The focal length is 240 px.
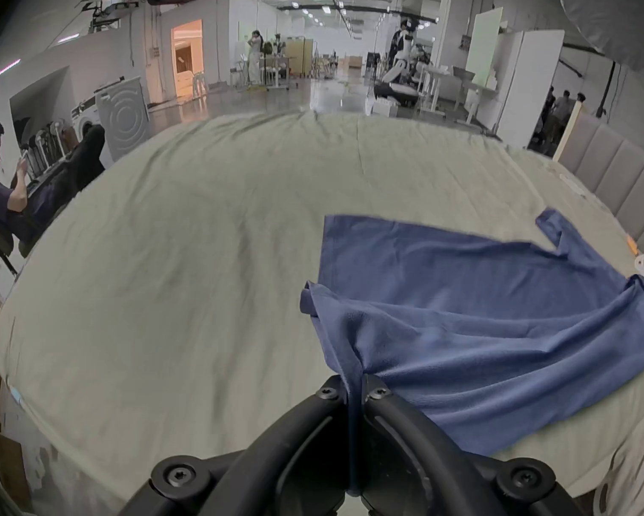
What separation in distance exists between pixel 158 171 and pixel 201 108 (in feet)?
14.55

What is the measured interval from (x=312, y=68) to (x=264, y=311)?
7.29 m

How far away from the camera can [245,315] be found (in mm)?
237

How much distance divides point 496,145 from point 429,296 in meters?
0.93

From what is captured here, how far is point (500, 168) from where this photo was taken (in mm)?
567

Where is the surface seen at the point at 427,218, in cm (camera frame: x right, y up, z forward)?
(16.7, 6.4, 35.9)

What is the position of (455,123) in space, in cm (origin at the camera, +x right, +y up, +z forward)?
(188.0, 202.1, 285.4)

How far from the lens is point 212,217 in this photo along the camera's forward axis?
1.155ft

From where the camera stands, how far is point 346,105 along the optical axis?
3.20 m

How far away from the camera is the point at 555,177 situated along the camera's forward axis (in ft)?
2.03

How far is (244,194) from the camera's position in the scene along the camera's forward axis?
397mm

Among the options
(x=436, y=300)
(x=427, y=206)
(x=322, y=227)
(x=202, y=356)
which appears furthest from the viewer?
(x=427, y=206)

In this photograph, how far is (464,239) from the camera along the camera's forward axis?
12.12 inches

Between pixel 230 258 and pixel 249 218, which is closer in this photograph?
pixel 230 258

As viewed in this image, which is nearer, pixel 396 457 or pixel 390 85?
pixel 396 457

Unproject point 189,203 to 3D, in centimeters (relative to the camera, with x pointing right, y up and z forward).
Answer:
(-23.5, 9.8, 38.5)

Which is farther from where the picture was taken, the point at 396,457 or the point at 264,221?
the point at 264,221

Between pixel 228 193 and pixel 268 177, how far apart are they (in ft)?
0.27

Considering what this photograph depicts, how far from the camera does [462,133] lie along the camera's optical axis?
2.586 ft

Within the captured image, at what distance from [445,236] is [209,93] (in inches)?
259.58

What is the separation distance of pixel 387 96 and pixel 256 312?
393.7 cm

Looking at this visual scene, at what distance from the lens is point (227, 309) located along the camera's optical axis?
241mm

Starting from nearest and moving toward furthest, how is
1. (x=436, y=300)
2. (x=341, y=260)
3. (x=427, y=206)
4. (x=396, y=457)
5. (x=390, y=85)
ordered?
(x=396, y=457), (x=436, y=300), (x=341, y=260), (x=427, y=206), (x=390, y=85)
